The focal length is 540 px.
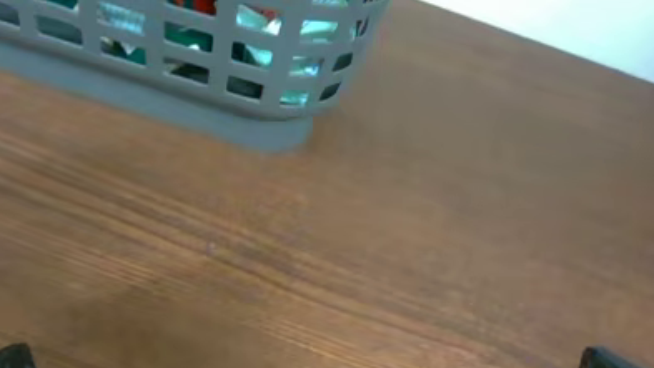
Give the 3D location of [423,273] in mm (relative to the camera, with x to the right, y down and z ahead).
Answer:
(55, 51, 311)

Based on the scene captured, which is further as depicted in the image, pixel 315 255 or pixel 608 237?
pixel 608 237

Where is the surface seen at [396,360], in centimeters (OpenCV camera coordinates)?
(3.4, 8.6, 26.7)

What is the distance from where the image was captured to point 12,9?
0.288m

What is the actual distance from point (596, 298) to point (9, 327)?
1.052 feet

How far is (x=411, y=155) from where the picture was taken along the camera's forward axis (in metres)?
0.386

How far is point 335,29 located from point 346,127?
12.1 cm

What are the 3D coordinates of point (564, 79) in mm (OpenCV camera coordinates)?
(238, -105, 545)

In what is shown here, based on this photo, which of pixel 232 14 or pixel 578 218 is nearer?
pixel 232 14

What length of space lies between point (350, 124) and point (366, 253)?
0.117m

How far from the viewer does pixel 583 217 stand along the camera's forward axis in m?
0.391

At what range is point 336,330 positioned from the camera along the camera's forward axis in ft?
0.883

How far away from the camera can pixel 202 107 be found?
324 millimetres

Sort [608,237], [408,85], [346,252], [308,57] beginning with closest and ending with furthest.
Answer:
[308,57] < [346,252] < [608,237] < [408,85]

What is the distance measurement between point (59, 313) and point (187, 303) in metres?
0.056

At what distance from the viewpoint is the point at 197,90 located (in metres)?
0.304

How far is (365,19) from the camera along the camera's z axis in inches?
11.09

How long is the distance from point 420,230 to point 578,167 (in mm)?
180

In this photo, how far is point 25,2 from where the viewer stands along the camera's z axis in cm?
27.7

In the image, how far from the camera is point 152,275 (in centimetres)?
26.2

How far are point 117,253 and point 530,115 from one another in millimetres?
362

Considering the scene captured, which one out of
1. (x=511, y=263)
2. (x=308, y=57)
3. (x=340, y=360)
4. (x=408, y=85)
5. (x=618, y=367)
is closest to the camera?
(x=618, y=367)

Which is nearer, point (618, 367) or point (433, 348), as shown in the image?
point (618, 367)
